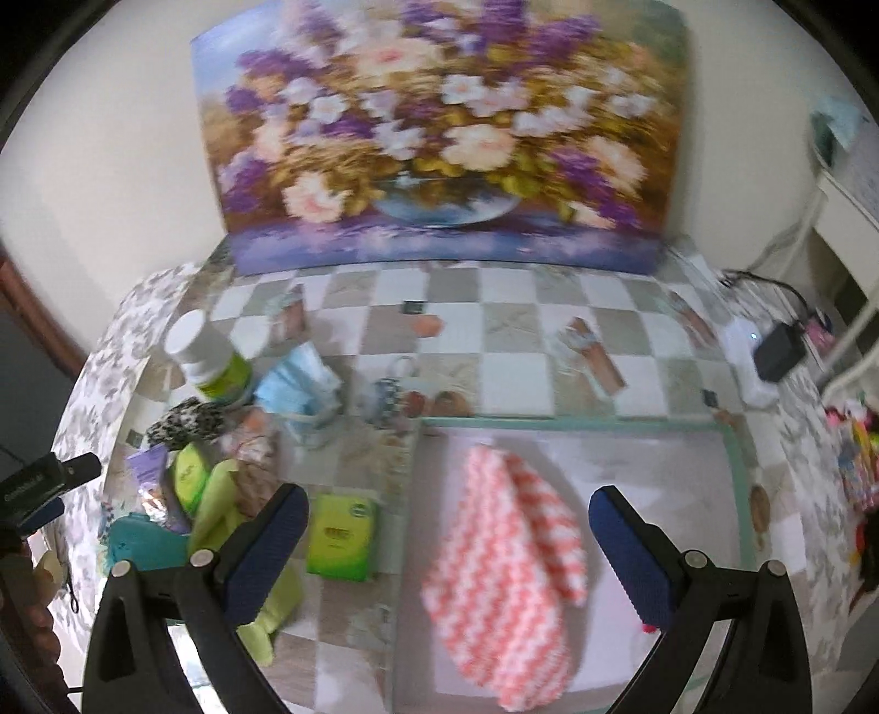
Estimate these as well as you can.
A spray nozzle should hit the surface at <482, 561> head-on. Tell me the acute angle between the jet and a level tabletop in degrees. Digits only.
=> 76
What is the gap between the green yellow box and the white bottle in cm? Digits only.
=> 14.0
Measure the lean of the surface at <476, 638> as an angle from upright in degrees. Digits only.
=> 75
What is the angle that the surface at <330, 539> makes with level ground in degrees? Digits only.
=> 0
